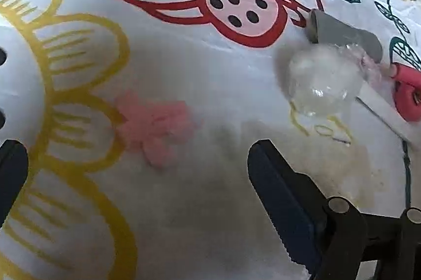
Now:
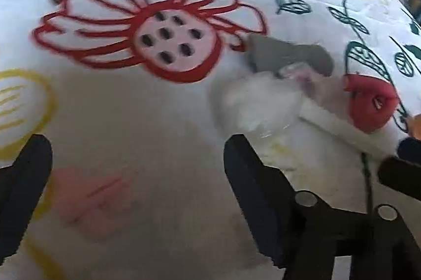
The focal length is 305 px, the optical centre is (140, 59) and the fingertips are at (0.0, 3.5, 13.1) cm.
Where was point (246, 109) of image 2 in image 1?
[315, 75]
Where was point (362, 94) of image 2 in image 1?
[404, 86]
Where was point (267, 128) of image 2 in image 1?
[331, 97]
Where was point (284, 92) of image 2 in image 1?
[349, 64]
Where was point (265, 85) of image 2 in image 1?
[334, 56]
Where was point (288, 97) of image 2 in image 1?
[353, 71]
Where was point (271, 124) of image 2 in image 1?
[335, 93]
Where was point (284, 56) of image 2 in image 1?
[344, 35]
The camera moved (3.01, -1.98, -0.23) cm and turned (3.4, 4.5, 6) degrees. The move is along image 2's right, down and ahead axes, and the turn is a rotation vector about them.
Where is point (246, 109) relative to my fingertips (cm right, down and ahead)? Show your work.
In image 1: (315, 75)
Lens distortion: too large to triangulate
Depth by eye ≈ 16.1 cm
Right of the camera ≈ 5.9 cm
Down from the camera ≈ 2.8 cm
From the fingertips = (right, down, depth) - fingertips = (5.9, 2.8, 16.1) - (0.0, 3.5, 13.1) = (5.9, -0.7, 3.0) cm
If I closed now, would that point be between the fingertips? no
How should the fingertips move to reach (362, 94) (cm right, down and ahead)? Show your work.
In image 1: (404, 86)
Lens distortion: too large to triangulate
Depth by eye ≈ 21.3 cm
Right of the camera ≈ 19.5 cm
Down from the camera ≈ 3.1 cm
From the fingertips = (right, down, depth) - fingertips = (19.5, 3.1, 21.3) - (0.0, 3.5, 13.1) = (19.5, -0.4, 8.2) cm
If I closed now, would that point be between the fingertips? no
